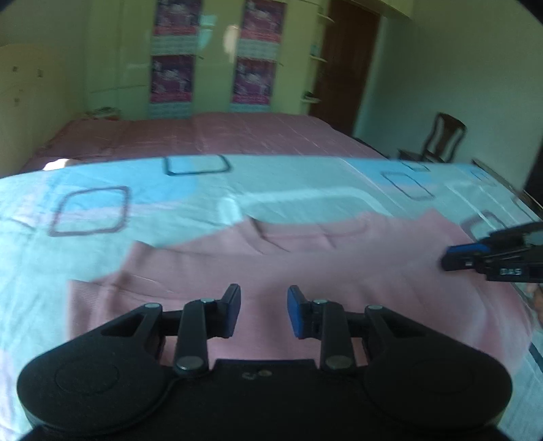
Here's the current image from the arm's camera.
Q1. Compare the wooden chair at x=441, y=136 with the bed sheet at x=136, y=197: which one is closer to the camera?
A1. bed sheet

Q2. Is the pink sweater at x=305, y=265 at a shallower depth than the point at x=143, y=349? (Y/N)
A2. N

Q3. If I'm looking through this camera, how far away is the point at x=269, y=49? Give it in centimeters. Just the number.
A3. 186.2

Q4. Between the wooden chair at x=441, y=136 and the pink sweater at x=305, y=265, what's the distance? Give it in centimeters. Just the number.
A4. 269.3

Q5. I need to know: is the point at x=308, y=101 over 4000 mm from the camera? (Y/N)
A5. N

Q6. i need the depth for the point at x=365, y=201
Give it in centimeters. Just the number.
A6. 38.2

